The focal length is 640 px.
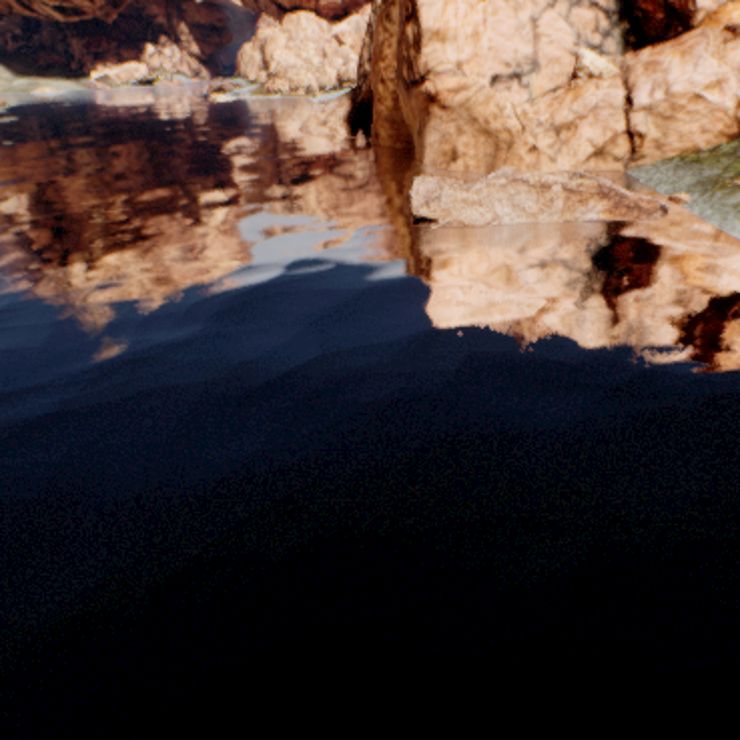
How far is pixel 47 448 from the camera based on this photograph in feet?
52.4

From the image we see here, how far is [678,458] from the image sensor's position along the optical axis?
1314 cm

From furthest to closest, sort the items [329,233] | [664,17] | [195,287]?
1. [664,17]
2. [329,233]
3. [195,287]

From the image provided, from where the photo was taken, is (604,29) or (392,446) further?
(604,29)

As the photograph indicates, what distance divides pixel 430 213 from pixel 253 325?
42.6ft

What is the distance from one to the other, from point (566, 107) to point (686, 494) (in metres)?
38.2

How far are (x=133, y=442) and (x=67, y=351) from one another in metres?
6.35

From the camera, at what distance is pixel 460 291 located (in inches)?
902

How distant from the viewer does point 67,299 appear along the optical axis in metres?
24.7

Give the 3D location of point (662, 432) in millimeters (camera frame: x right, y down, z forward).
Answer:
(6833, 1450, 14053)

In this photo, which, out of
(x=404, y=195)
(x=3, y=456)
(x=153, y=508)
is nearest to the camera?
(x=153, y=508)

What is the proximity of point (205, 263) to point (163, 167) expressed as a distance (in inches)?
946

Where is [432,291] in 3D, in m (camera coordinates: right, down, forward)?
(2.35, -2.82, 23.11)

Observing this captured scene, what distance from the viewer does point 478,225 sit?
30.4 metres

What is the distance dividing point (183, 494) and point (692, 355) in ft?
44.9

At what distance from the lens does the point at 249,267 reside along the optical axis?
26.8 metres

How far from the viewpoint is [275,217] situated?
111ft

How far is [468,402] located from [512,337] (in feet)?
13.3

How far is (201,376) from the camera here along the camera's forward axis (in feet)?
61.0

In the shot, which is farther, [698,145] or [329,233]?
[698,145]

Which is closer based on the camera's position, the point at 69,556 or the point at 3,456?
the point at 69,556

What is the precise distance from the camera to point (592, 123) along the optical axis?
1654 inches

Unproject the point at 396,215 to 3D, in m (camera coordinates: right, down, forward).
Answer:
(1.50, -7.87, 32.96)
